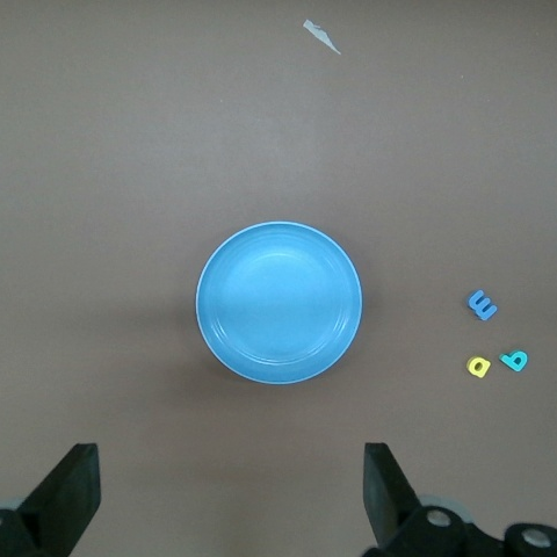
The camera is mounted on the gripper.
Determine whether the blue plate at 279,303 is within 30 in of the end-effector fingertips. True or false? True.
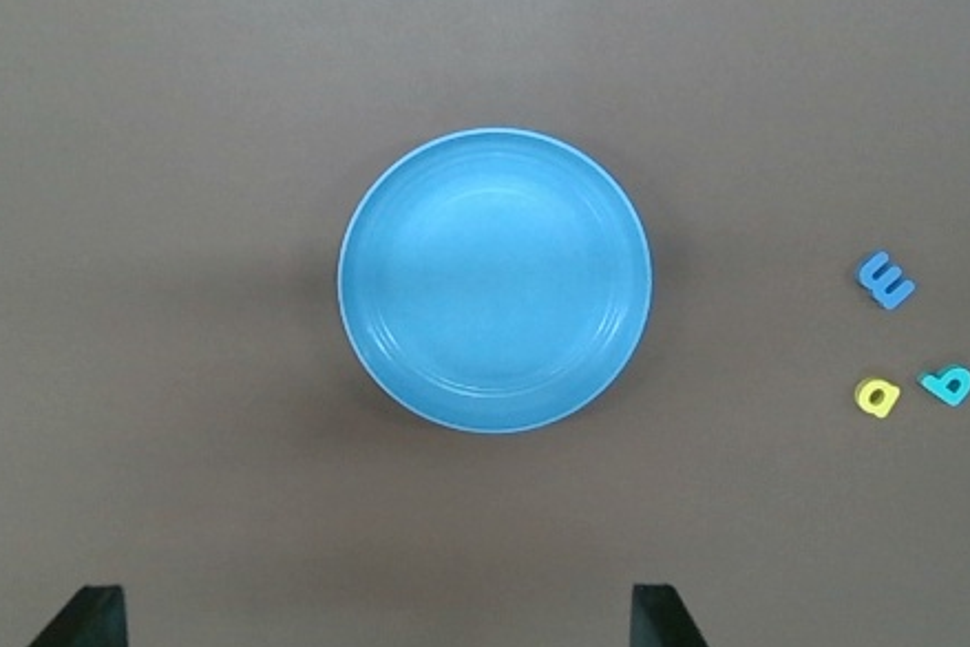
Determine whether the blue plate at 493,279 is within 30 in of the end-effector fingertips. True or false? True.
